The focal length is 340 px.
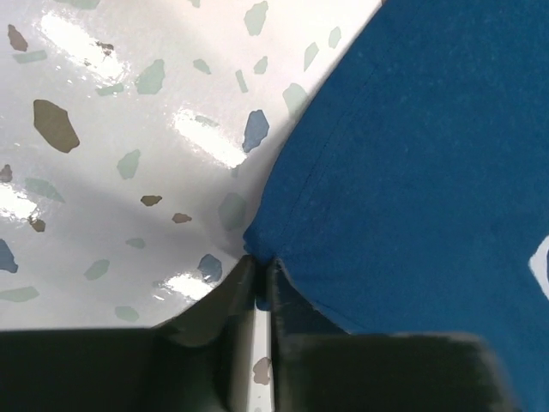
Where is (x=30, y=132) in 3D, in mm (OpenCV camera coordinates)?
(-97, -29, 128)

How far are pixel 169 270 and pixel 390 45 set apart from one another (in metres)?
0.17

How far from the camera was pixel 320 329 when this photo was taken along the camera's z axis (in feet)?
0.25

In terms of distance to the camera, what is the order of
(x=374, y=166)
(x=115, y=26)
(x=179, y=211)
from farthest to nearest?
(x=374, y=166)
(x=179, y=211)
(x=115, y=26)

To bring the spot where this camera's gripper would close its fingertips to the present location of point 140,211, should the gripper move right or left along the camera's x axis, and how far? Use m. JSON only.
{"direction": "left", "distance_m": 0.055}

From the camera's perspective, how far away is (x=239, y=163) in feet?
0.55

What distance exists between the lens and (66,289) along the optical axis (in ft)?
0.47

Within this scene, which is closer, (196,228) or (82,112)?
(82,112)

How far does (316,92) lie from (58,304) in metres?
0.16

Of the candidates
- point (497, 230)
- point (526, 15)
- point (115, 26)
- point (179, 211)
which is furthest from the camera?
point (497, 230)

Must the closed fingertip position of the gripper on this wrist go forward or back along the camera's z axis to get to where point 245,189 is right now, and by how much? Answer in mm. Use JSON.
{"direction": "forward", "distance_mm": 23}

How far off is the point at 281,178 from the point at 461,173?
13.6 centimetres

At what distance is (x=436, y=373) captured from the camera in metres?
0.03

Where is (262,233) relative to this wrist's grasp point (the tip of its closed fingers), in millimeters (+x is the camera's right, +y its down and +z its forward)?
(-1, -11, 31)

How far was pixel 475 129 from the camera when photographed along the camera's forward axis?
0.745 ft

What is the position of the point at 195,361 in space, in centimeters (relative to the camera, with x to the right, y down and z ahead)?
(-1.1, 2.0, 4.3)

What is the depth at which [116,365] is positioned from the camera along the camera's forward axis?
3.1 centimetres

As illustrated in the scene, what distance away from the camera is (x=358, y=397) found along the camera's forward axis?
0.098 ft

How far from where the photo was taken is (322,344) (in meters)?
0.03

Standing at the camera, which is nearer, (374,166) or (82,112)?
(82,112)

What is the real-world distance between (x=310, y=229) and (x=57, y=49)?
0.463ft

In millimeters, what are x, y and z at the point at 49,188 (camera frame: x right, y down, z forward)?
(-94, -8, 134)

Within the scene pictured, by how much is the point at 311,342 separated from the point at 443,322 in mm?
269

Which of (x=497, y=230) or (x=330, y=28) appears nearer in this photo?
(x=330, y=28)

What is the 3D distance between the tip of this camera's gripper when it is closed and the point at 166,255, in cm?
4.8

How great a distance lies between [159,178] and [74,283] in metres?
0.06

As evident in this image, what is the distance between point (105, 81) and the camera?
0.14 meters
